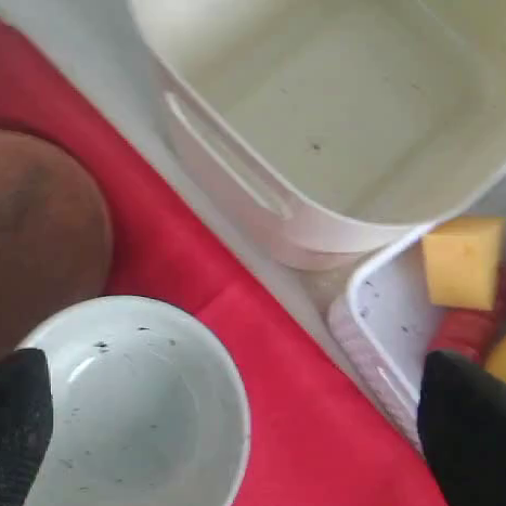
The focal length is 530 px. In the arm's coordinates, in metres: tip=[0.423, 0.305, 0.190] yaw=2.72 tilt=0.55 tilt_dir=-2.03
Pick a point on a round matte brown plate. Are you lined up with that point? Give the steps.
Round matte brown plate: pixel (1, 228)
Spot straight below the gripper: (221, 364)
Error right in the picture: about -0.136 m
Error up in the picture: about 0.077 m
Picture right, in the arm's axes = (cos(yaw), sin(yaw)) = (cos(2.72), sin(2.72)) = (-0.912, 0.409)
Picture up, in the arm's axes = (-sin(yaw), cos(yaw)) = (-0.409, -0.912)
Move = error right * picture right + error up * picture up = -0.136 * (-0.912, 0.409) + 0.077 * (-0.409, -0.912) = (0.093, -0.126) m
Target = tip + move = (0.423, 0.305) + (0.093, -0.126) = (0.516, 0.179) m
Length of the move = sqrt(0.093^2 + (-0.126)^2) = 0.157 m
Lined up (within 0.02 m)? 0.157 >= 0.02, so no
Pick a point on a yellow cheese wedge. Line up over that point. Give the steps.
Yellow cheese wedge: pixel (464, 248)
Spot straight below the gripper: (221, 364)
Error right in the picture: about 0.133 m
Error up in the picture: about 0.065 m
Picture right, in the arm's axes = (cos(yaw), sin(yaw)) = (cos(2.72), sin(2.72)) = (-0.912, 0.409)
Picture up, in the arm's axes = (-sin(yaw), cos(yaw)) = (-0.409, -0.912)
Move = error right * picture right + error up * picture up = 0.133 * (-0.912, 0.409) + 0.065 * (-0.409, -0.912) = (-0.148, -0.005) m
Target = tip + move = (0.423, 0.305) + (-0.148, -0.005) = (0.275, 0.300) m
Length of the move = sqrt((-0.148)^2 + (-0.005)^2) = 0.148 m
Already lined up (within 0.02 m)? 0.148 >= 0.02, so no
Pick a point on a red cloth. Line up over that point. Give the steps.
Red cloth: pixel (328, 459)
Spot straight below the gripper: (221, 364)
Error right in the picture: about 0.064 m
Error up in the picture: about -0.053 m
Picture right, in the arm's axes = (cos(yaw), sin(yaw)) = (cos(2.72), sin(2.72)) = (-0.912, 0.409)
Picture up, in the arm's axes = (-sin(yaw), cos(yaw)) = (-0.409, -0.912)
Move = error right * picture right + error up * picture up = 0.064 * (-0.912, 0.409) + (-0.053) * (-0.409, -0.912) = (-0.037, 0.075) m
Target = tip + move = (0.423, 0.305) + (-0.037, 0.075) = (0.386, 0.380) m
Length of the move = sqrt((-0.037)^2 + 0.075^2) = 0.084 m
Already lined up (within 0.02 m)? 0.084 >= 0.02, so no
